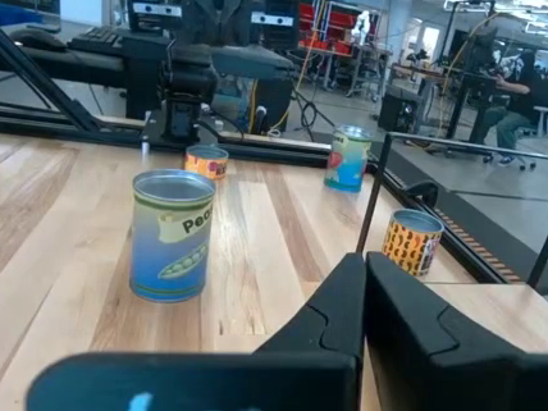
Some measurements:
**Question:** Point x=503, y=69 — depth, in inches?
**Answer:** 156.0 inches

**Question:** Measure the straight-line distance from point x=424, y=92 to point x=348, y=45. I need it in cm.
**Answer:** 92.9 centimeters

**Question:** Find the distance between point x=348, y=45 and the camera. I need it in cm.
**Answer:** 416.1 centimeters

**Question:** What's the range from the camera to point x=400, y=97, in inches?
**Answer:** 167.7 inches

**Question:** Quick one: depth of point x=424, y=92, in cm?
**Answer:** 420.7 centimeters

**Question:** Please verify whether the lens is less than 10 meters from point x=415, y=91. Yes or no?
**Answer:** Yes

